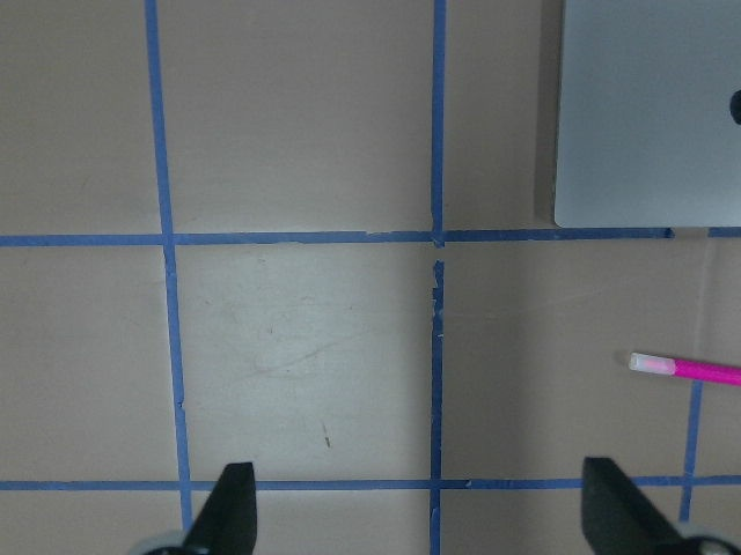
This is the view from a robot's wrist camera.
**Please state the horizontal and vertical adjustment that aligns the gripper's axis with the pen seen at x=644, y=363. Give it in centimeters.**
23.0 cm right; 5.5 cm down.

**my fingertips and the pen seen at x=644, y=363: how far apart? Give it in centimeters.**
~40.0 cm.

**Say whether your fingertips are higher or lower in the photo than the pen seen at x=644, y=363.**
Lower.

